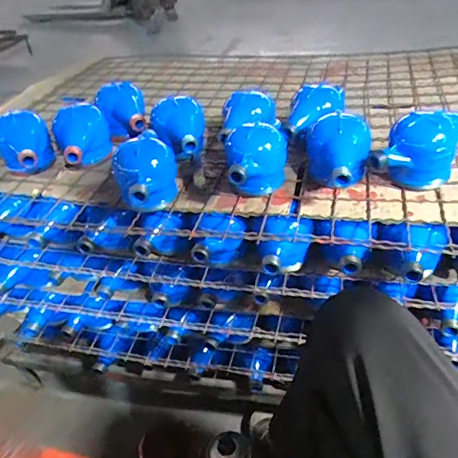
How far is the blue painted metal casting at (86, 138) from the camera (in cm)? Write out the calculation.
Endpoints: (82, 102), (82, 167)
True size ≈ 10.0 cm
Size in the image = 167 - 102 = 65 px
Focal length ≈ 440 px
Distance = focal length * true size / size in the image = 440 * 10.0 / 65 = 67.7 cm
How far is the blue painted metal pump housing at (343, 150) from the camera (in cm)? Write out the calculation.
Endpoints: (338, 111), (338, 188)
True size ≈ 10.5 cm
Size in the image = 188 - 111 = 77 px
Distance = focal length * true size / size in the image = 440 * 10.5 / 77 = 60.0 cm
